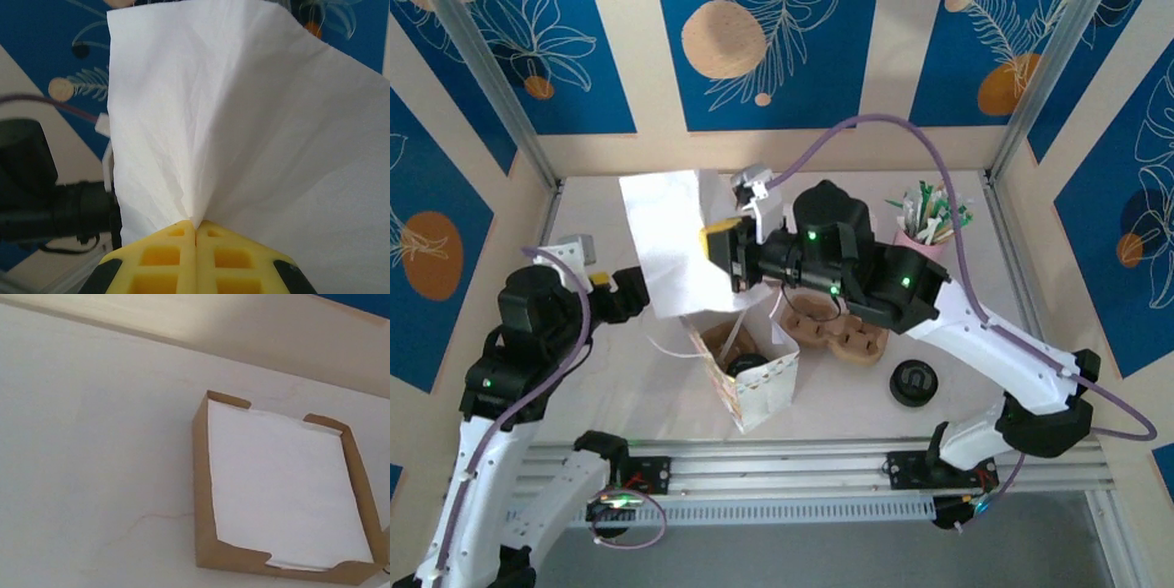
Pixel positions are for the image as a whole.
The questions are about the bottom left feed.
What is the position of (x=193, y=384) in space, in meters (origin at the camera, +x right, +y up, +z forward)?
(-0.001, 0.076, 0.647)

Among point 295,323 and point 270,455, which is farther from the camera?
point 295,323

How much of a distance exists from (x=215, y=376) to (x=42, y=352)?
0.764ft

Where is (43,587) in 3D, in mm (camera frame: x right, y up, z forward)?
(-132, -128, 406)

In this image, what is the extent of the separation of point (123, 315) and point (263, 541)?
37.8 cm

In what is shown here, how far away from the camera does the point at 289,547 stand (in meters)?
0.47

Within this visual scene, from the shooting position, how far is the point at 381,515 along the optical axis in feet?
2.01

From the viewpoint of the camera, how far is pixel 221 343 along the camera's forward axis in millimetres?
714

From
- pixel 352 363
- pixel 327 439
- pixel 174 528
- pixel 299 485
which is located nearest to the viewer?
pixel 174 528

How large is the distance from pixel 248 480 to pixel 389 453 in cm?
31.6

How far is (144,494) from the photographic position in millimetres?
504

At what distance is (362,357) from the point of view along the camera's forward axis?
29.83 inches

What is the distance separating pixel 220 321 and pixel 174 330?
67 millimetres

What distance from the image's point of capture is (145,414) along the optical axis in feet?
1.91

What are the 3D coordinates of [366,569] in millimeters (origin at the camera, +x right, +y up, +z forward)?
(190, -141, 490)

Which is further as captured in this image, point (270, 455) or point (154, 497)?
point (270, 455)

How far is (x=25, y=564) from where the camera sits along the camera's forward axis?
41.5 centimetres

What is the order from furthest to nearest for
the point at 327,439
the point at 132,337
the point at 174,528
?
the point at 132,337, the point at 327,439, the point at 174,528

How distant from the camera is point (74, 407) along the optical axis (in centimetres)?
55.0

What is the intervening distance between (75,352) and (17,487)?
0.706ft

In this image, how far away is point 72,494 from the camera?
0.48m

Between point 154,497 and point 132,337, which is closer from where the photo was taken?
point 154,497

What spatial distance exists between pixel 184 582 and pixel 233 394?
0.30 m
